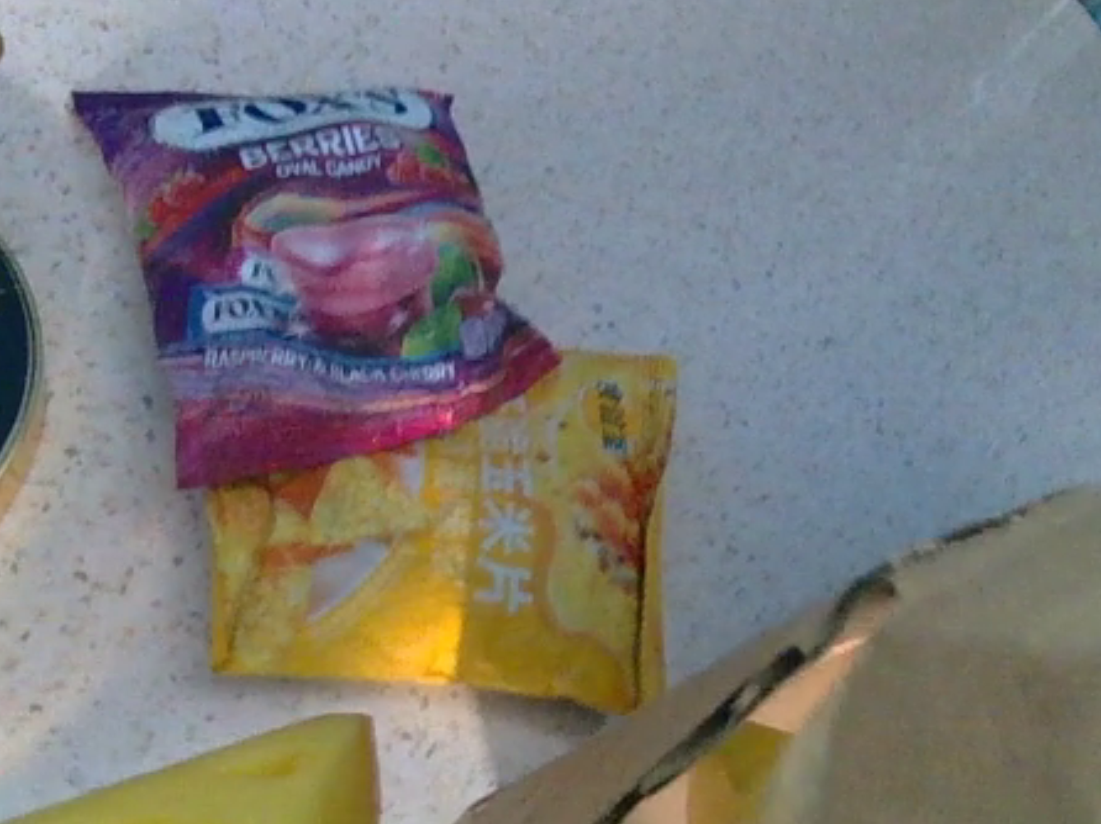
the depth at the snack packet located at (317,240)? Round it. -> The snack packet located at (317,240) sits about 30 centimetres away.
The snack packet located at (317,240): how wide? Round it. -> It's about 11 centimetres across.
